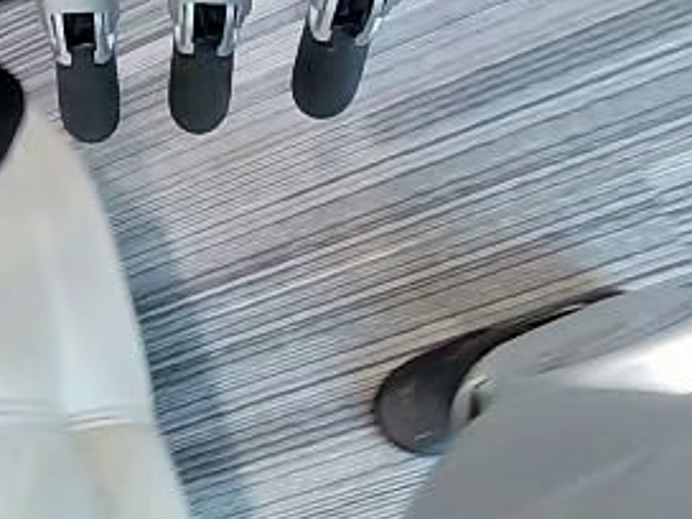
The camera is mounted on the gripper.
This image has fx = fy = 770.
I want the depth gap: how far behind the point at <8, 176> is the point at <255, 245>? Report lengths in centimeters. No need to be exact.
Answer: That's about 21 cm.
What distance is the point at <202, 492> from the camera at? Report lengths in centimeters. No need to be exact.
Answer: Somewhere near 58 cm.
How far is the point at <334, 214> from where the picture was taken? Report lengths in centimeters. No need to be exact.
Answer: About 60 cm.
